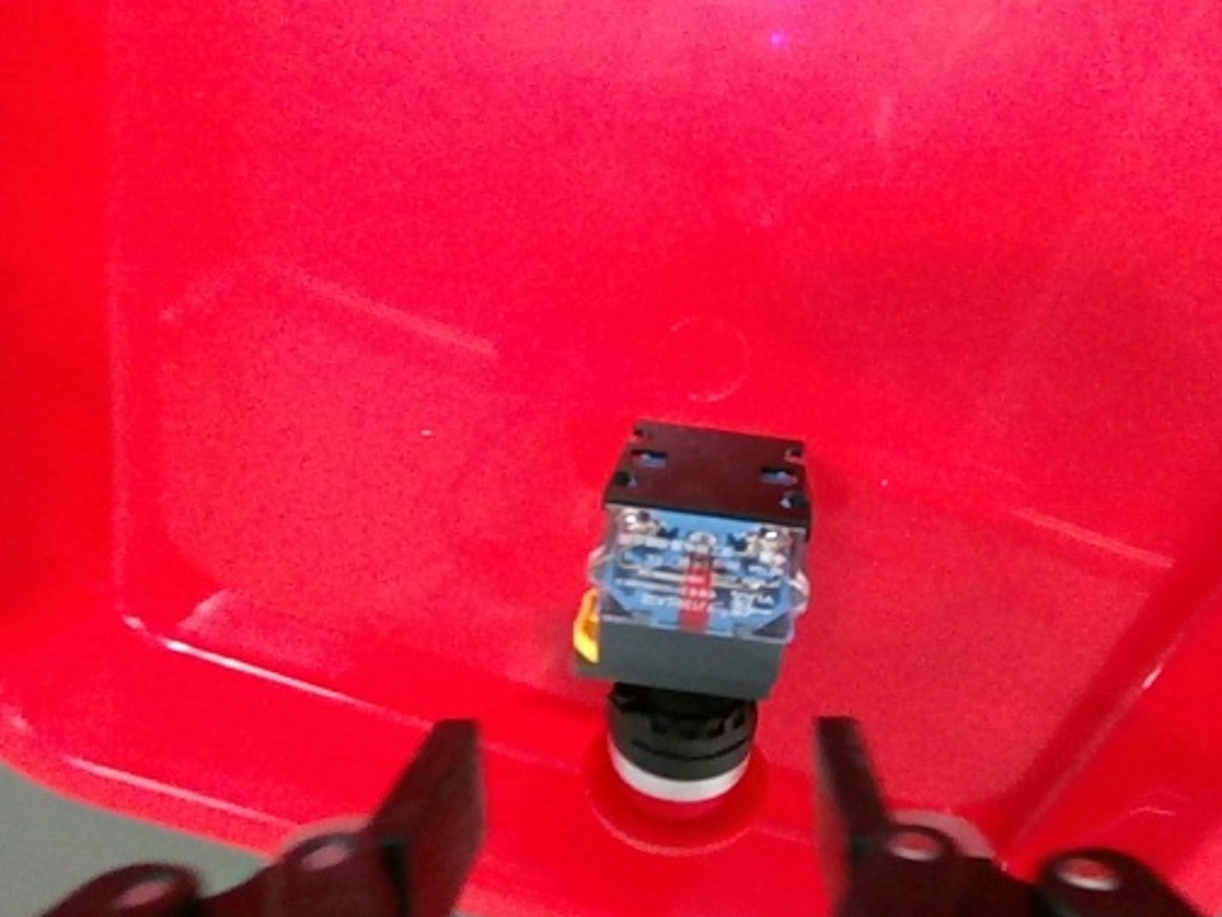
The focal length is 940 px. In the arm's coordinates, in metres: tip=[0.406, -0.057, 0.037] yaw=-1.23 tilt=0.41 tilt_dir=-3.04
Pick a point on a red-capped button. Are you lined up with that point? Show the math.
Red-capped button: pixel (700, 562)
Where the gripper would land: (650, 790)
Gap right in the picture: about 0.009 m
Gap up in the picture: about 0.048 m
Picture right, in the arm's axes = (cos(yaw), sin(yaw)) = (cos(-1.23), sin(-1.23)) = (0.334, -0.942)
Picture up, in the arm's axes = (-sin(yaw), cos(yaw)) = (0.942, 0.334)
Move = gap right * picture right + gap up * picture up = 0.009 * (0.334, -0.942) + 0.048 * (0.942, 0.334) = (0.048, 0.008) m
New position = tip + move = (0.406, -0.057) + (0.048, 0.008) = (0.454, -0.049) m
Distance to move = sqrt(0.048^2 + 0.008^2) = 0.049 m
Lined up (within 0.02 m)? 0.049 >= 0.02, so no
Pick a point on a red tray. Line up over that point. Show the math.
Red tray: pixel (289, 223)
Where the gripper would land: (650, 790)
Gap right in the picture: about -0.065 m
Gap up in the picture: about 0.092 m
Picture right, in the arm's axes = (cos(yaw), sin(yaw)) = (cos(-1.23), sin(-1.23)) = (0.334, -0.942)
Picture up, in the arm's axes = (-sin(yaw), cos(yaw)) = (0.942, 0.334)
Move = gap right * picture right + gap up * picture up = -0.065 * (0.334, -0.942) + 0.092 * (0.942, 0.334) = (0.065, 0.092) m
New position = tip + move = (0.406, -0.057) + (0.065, 0.092) = (0.471, 0.035) m
Distance to move = sqrt(0.065^2 + 0.092^2) = 0.113 m
Already lined up (within 0.02 m)? 0.113 >= 0.02, so no
